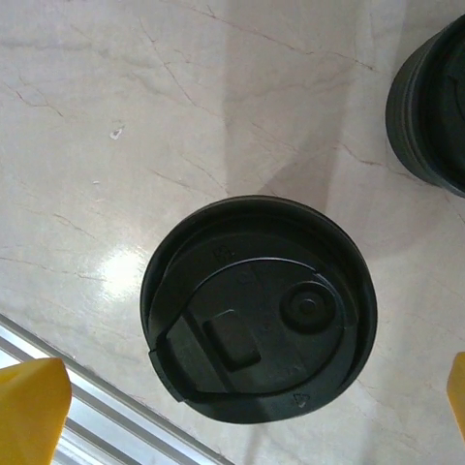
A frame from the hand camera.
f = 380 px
Query: If the metal rail @ (x=5, y=329) were knocked straight sideways toward the closer of the photo's left and right edges, which edge would it head for, left or right?
Result: Left.
Query: Which statement about distance from the camera is true: the metal rail @ (x=5, y=329) is nearer or the takeout coffee @ (x=260, y=309) is nearer?
Result: The takeout coffee is nearer.
Query: In a left-right flipped copy of this picture, which side would the takeout coffee @ (x=260, y=309) be on relative to the metal rail @ (x=5, y=329), left or right?
Result: Left.
Query: Suppose a person claims the metal rail @ (x=5, y=329) is farther from the lens than the takeout coffee @ (x=260, y=309). Is that person right or wrong?
Result: Right.
